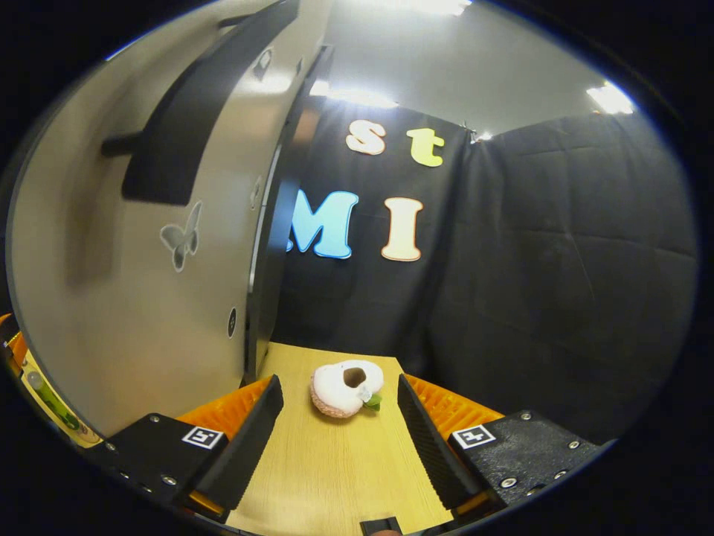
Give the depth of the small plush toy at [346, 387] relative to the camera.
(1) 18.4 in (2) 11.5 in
1

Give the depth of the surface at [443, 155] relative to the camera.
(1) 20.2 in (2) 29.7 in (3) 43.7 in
3

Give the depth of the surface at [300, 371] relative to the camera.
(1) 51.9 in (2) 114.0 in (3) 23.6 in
3

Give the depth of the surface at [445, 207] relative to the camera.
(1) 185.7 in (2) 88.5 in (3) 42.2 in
3

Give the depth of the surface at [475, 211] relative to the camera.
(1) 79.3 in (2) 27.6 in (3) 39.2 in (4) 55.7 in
3

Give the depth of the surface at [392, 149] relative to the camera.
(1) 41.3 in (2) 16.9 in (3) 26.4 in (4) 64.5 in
1

